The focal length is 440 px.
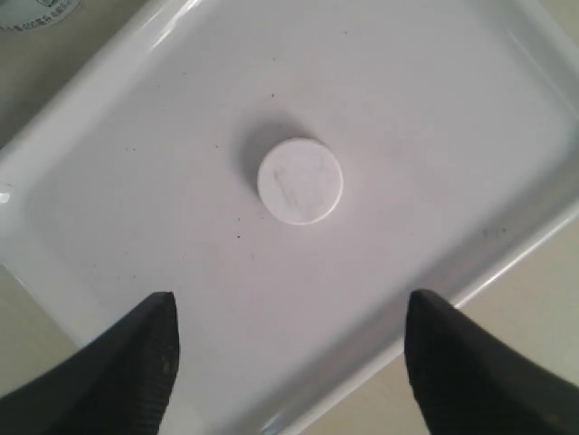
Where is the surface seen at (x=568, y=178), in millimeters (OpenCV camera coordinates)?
(126, -9, 202)

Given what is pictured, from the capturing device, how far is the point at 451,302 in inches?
8.30

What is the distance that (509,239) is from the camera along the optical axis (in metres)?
0.20

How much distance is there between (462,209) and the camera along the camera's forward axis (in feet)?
0.69

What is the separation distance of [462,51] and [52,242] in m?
0.22

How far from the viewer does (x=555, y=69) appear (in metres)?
0.20

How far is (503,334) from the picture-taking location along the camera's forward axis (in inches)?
8.52

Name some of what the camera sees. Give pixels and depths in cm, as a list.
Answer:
- white bottle cap (301, 180): 20.6 cm
- white tray (435, 109): 20.7 cm

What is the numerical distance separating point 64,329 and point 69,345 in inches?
0.41

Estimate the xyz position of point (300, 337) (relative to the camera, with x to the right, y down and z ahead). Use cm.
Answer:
(0.6, 6.9, 22.4)

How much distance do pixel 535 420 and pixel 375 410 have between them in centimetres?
17.8

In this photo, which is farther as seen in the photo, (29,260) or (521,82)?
(29,260)

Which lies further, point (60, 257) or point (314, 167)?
point (60, 257)

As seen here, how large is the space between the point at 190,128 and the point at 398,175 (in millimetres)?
102

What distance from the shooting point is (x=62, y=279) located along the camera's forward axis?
230 mm

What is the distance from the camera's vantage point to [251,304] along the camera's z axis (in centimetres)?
22.4

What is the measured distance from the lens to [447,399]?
0.307 feet

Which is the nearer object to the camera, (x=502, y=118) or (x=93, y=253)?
(x=502, y=118)
